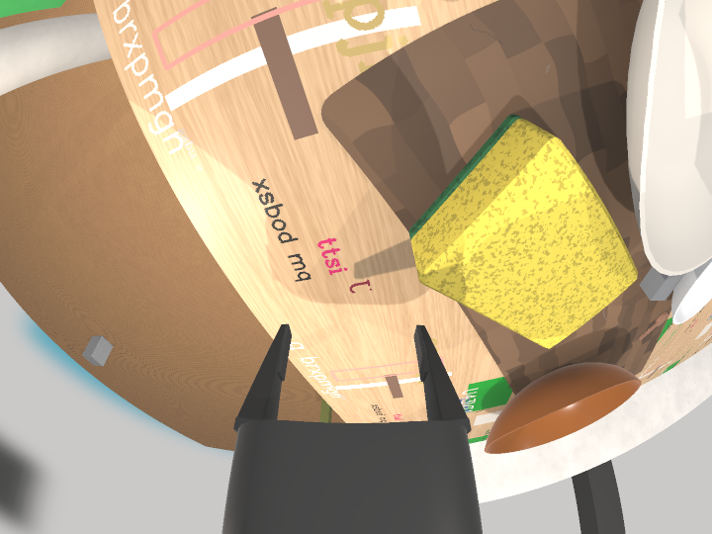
Tell which is farther away: the sponge seen at column 523, row 237 or the bowl seen at column 557, row 398.
bowl
Is the key seen at column 657, row 322 further away from the camera than the block seen at column 659, row 285? (yes/no)
yes
What's the camera's distance to the surface at column 284, row 400, in millimeters? Leave out the unit.
2228
